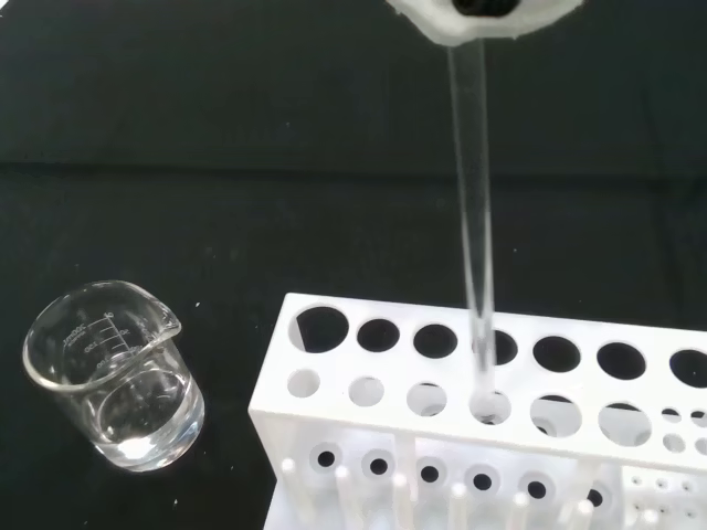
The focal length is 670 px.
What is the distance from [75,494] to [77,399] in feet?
0.291

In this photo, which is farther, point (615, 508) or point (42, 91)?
point (42, 91)

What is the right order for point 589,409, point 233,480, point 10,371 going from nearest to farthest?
point 589,409 → point 233,480 → point 10,371

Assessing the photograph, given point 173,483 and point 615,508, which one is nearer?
point 615,508

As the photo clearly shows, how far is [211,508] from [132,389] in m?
0.081

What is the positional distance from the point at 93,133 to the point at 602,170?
0.444m

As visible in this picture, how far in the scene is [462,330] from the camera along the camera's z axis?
33.6 centimetres

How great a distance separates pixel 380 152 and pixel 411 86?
95 millimetres

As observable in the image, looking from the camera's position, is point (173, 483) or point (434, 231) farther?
point (434, 231)

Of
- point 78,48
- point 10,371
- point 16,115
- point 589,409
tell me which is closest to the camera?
point 589,409

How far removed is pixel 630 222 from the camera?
0.492 meters

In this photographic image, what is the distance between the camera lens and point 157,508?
38.3 centimetres

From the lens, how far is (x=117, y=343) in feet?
1.322

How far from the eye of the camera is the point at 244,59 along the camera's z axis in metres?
0.680

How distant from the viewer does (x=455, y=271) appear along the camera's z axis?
18.77 inches

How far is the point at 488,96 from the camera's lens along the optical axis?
23.80 inches

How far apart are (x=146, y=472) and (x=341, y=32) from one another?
1.575 feet

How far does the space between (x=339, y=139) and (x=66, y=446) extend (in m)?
0.320

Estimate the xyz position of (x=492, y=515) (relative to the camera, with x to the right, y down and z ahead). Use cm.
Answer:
(7.2, 13.2, 36.0)

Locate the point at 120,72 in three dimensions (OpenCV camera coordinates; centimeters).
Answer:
(-23.7, -19.5, 68.4)

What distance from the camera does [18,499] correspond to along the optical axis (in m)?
0.395

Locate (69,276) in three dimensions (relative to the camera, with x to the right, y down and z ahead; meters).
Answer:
(-0.214, 0.008, 0.507)

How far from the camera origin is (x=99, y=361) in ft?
1.319
